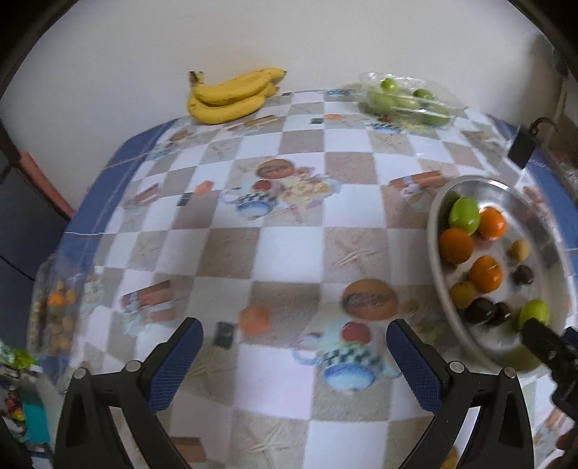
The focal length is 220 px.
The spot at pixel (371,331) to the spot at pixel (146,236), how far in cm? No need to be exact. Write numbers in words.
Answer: Thirty centimetres.
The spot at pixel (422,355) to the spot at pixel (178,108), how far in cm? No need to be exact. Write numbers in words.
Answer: Sixty-six centimetres.
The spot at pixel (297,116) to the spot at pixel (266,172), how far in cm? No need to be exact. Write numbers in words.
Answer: Fifteen centimetres.
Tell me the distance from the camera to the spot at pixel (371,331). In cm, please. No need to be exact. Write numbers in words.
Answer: Seventeen centimetres.
